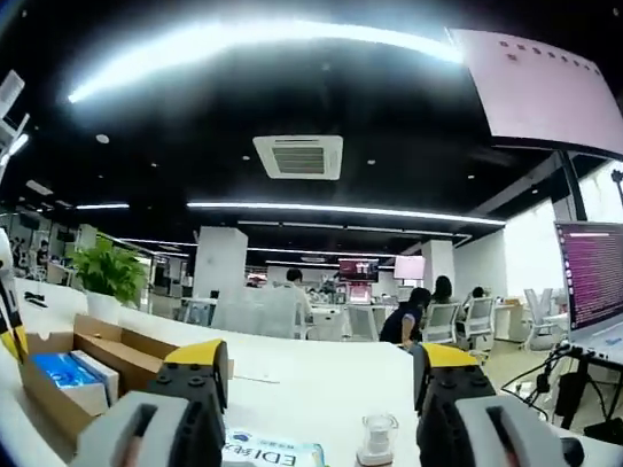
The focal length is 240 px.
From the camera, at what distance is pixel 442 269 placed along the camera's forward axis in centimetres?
490.5

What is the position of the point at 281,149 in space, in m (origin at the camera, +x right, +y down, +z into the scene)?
(-0.329, -0.926, 2.546)

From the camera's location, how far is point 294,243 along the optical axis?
4.970m

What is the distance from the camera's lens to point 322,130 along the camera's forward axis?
7.836 ft

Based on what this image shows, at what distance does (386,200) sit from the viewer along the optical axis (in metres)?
3.806

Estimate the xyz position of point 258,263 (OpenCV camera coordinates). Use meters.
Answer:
(-1.111, 0.628, 4.991)

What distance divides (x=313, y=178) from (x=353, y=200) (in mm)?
994

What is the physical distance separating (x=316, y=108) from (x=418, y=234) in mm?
3884

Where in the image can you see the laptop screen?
(598, 280)

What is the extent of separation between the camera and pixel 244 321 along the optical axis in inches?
46.55

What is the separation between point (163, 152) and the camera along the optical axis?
2.631m

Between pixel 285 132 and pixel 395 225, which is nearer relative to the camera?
pixel 285 132

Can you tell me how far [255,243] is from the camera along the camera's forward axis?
5007 mm

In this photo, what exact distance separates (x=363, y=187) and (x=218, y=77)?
247.1 centimetres

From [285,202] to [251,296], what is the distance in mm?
2874

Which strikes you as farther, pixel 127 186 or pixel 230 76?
pixel 127 186

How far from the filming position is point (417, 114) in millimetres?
2047

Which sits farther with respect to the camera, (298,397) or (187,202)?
(187,202)
